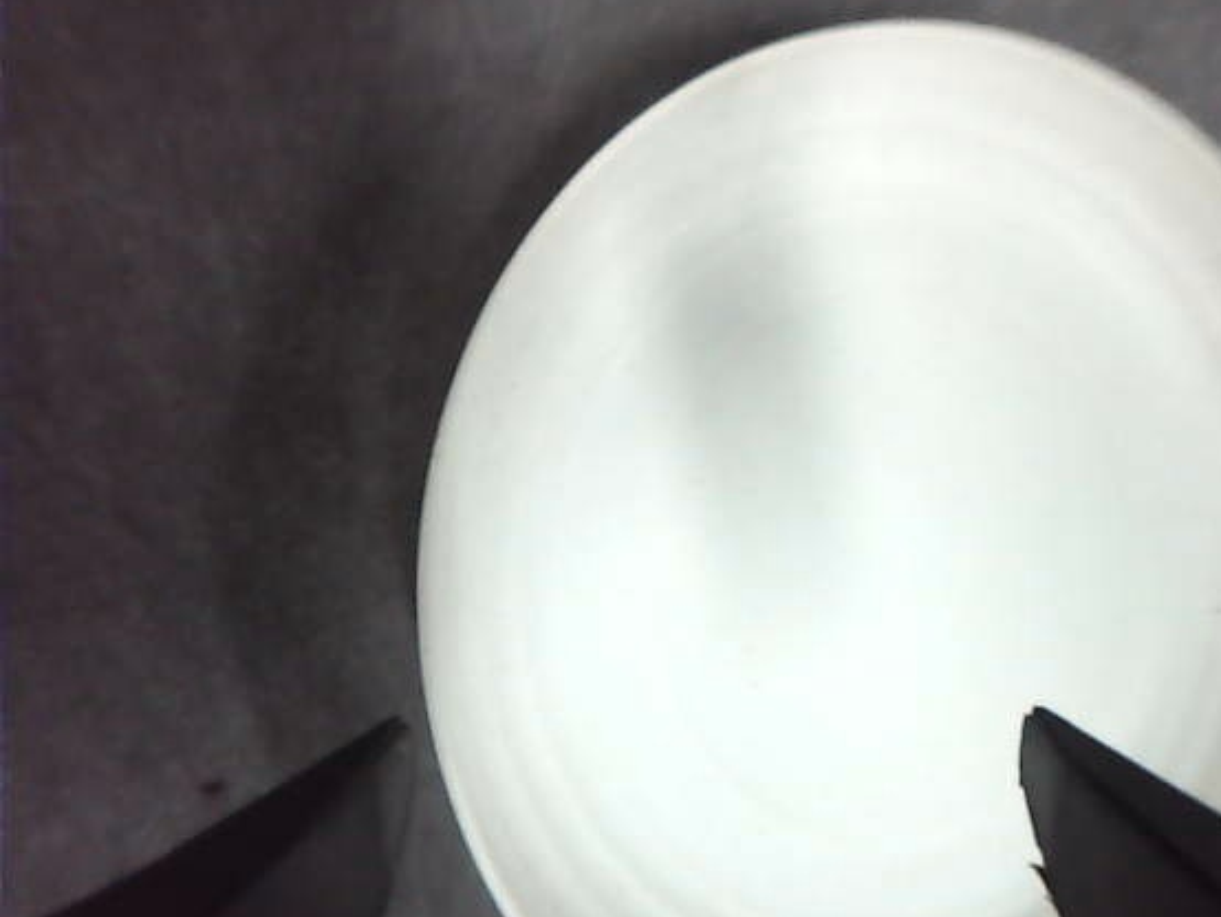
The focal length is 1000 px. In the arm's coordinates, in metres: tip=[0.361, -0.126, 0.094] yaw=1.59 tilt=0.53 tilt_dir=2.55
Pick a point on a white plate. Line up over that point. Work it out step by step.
White plate: pixel (904, 402)
Where the gripper would land: (613, 685)
Error right in the image ≈ 0.061 m
Error up in the image ≈ 0.056 m
Image right, in the arm's axes = (cos(yaw), sin(yaw)) = (cos(1.59), sin(1.59)) = (-0.019, 1.000)
Image up, in the arm's axes = (-sin(yaw), cos(yaw)) = (-1.000, -0.019)
Move = error right × image right + error up × image up = 0.061 × (-0.019, 1.000) + 0.056 × (-1.000, -0.019) = (-0.057, 0.060) m
New position = tip + move = (0.361, -0.126) + (-0.057, 0.060) = (0.304, -0.066) m
Length of the move = √((-0.057)² + 0.060²) = 0.083 m
Already lined up (within 0.02 m)? 0.083 ≥ 0.02, so no
